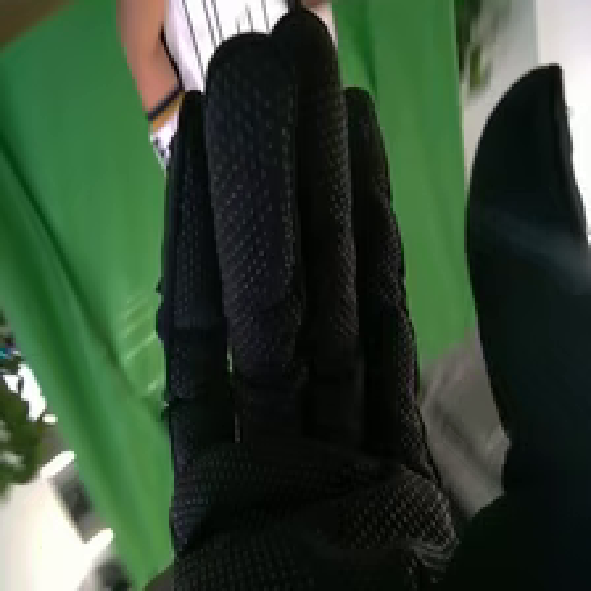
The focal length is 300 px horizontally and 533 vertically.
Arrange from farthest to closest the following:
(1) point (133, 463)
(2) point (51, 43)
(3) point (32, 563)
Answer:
(3) point (32, 563) → (1) point (133, 463) → (2) point (51, 43)

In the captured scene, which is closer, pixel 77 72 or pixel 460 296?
pixel 77 72

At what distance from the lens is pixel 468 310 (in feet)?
4.53

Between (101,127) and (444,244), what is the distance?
4.548ft

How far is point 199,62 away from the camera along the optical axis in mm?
693

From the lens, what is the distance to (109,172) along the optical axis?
3.567ft

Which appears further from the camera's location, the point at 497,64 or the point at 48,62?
the point at 497,64

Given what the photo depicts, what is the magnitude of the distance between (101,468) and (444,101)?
1.65 meters

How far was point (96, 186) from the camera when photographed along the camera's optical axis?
1.09m

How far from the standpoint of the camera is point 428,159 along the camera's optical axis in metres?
1.24

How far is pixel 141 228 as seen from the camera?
1141mm

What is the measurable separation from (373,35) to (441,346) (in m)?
0.83

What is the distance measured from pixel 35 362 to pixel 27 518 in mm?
1470

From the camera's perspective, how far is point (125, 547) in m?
1.28

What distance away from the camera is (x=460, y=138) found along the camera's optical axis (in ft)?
4.12

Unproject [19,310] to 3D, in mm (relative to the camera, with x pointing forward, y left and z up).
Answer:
(1050, 990, -33)

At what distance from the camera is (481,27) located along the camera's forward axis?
2114 millimetres

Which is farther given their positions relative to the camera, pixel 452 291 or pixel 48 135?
pixel 452 291

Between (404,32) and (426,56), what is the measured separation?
0.11 meters

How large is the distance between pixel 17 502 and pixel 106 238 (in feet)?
5.52

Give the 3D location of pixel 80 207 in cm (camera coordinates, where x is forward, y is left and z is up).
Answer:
(109.4, 80.7, 18.0)

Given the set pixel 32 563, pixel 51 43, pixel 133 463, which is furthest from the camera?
pixel 32 563

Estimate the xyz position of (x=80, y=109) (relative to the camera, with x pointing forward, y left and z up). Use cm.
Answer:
(103.3, 76.2, 36.2)
